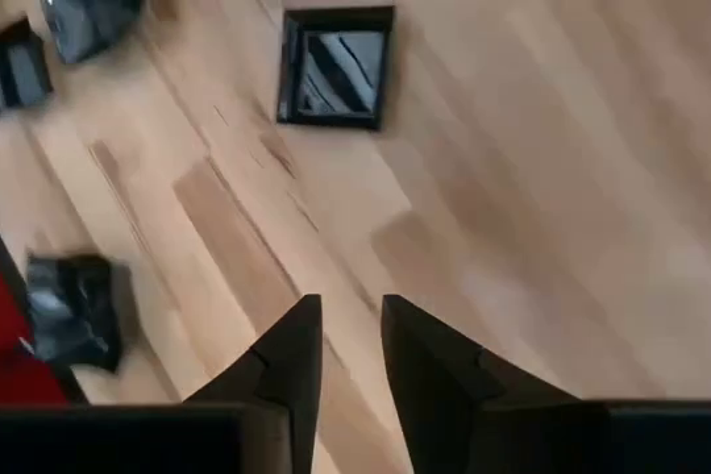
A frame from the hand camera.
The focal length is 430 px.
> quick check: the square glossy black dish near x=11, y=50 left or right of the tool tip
The square glossy black dish near x=11, y=50? left.
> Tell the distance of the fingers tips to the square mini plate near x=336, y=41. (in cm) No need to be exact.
I estimate 17 centimeters.
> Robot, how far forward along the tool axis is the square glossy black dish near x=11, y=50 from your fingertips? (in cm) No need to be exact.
Looks like 25 centimeters.
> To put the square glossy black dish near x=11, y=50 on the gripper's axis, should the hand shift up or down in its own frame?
You'd move up.
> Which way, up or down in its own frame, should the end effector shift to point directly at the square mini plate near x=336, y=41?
It's up.
